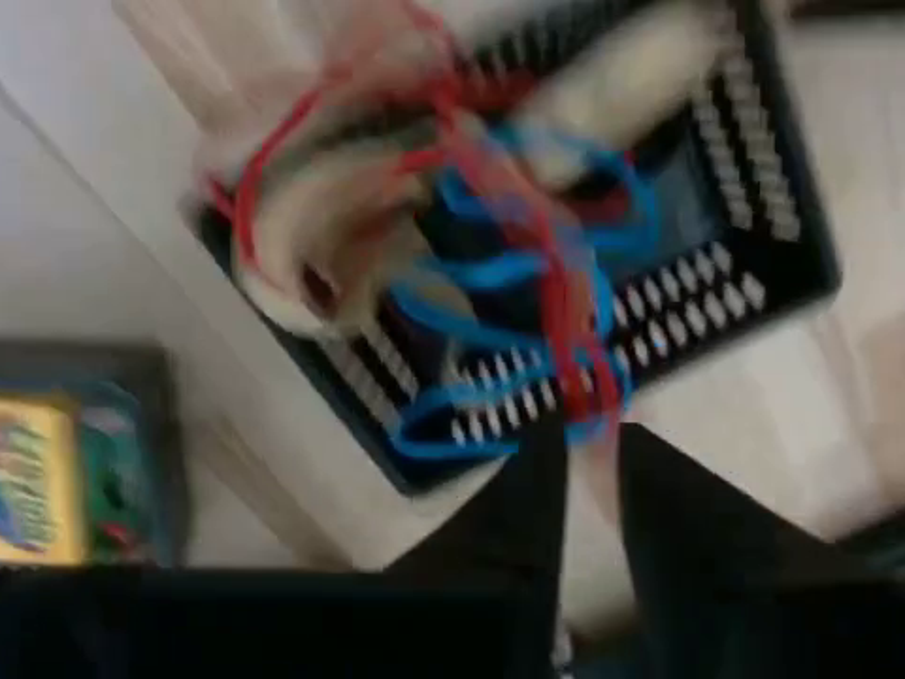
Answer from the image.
The yellow-and-green crayon box @ (2, 449) lies ahead of the gripper tips, along the gripper axis, by 80 mm.
To aim the arm at the yellow-and-green crayon box @ (2, 449), jog it 187 mm to the left and 48 mm down.
